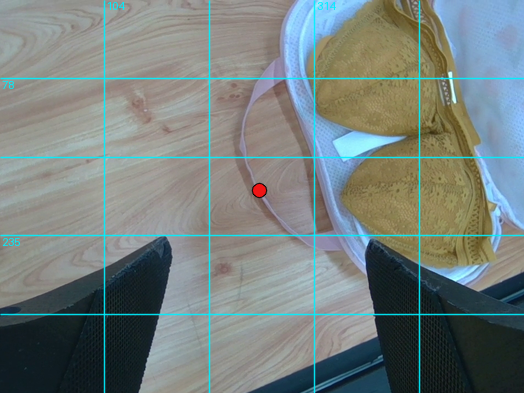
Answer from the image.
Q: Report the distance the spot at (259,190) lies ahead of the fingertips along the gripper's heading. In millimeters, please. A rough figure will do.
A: 148
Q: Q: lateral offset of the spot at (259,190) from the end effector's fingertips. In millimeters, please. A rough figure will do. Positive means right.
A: -9
